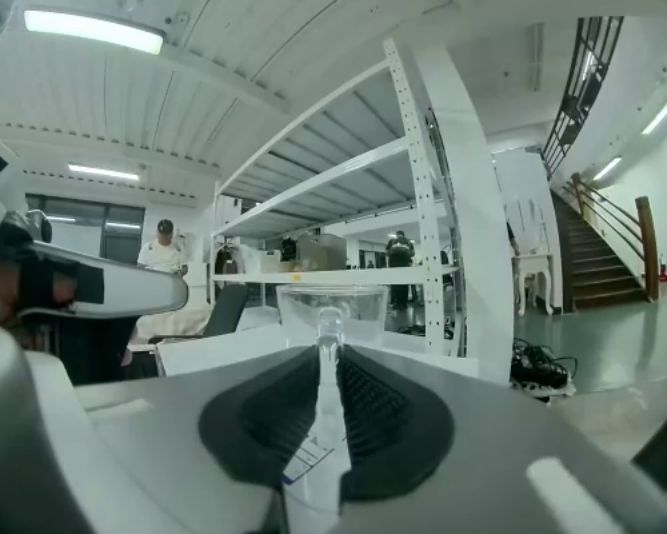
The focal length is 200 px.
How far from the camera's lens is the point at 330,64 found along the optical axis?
129.5cm

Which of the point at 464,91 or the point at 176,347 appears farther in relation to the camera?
the point at 464,91

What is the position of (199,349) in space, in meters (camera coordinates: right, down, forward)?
(-0.224, 0.142, 0.297)

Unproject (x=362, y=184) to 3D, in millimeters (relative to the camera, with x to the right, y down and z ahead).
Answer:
(137, -392, 910)

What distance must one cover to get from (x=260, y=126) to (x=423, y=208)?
2484 mm

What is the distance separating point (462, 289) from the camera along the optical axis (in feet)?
3.06

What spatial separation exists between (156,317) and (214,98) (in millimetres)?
2137

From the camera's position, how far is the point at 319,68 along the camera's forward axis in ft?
4.38

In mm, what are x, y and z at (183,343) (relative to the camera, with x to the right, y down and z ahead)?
(-266, 142, 307)

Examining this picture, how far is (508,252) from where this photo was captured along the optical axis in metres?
0.69

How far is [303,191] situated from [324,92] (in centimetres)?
151.1

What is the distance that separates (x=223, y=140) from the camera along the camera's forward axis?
88.94 inches

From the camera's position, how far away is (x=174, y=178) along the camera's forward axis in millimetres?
3074

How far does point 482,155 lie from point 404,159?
430mm

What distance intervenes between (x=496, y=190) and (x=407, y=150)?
0.51 metres

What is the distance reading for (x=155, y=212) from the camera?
3.54 m

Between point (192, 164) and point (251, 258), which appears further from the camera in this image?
point (192, 164)

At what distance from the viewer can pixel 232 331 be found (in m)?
0.80

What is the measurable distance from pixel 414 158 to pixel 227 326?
997mm

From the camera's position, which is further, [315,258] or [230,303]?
[315,258]

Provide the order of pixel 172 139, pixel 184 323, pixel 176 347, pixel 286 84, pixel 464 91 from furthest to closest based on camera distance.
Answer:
pixel 172 139 > pixel 286 84 > pixel 184 323 > pixel 464 91 > pixel 176 347

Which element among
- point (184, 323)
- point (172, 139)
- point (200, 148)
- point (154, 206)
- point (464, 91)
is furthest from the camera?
point (154, 206)

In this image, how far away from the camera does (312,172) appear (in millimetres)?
1534
